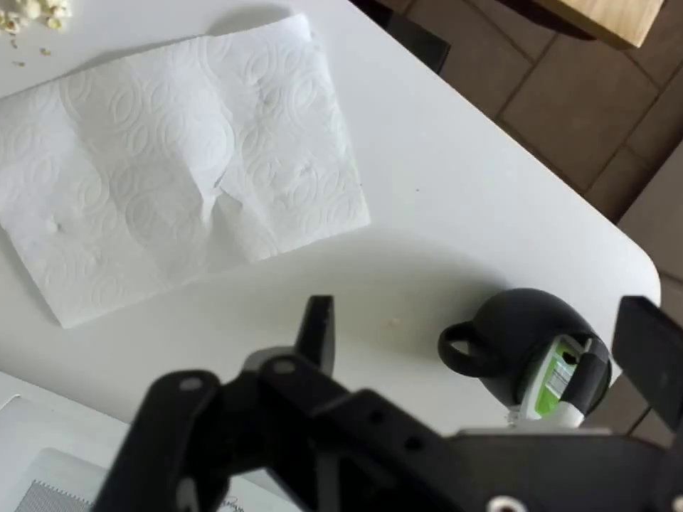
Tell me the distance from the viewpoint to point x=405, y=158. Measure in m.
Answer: 0.449 m
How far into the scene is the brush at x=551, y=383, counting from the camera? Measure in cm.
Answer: 40.0 cm
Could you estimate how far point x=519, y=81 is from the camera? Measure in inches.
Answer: 46.1 in
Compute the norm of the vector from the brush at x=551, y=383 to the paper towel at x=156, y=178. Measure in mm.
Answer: 348 mm
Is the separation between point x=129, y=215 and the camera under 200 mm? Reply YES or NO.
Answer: NO
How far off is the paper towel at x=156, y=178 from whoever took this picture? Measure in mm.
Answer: 418 mm
